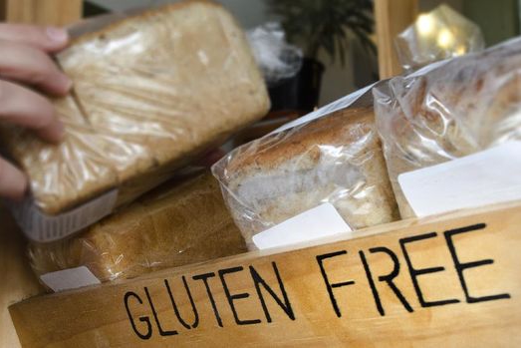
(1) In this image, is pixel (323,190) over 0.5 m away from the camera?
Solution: Yes
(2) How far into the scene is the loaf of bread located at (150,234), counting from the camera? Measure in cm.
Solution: 75.6 cm
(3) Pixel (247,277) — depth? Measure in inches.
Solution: 24.3 in
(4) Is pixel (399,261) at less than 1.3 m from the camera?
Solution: Yes
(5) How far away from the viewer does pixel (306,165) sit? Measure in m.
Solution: 0.652 m
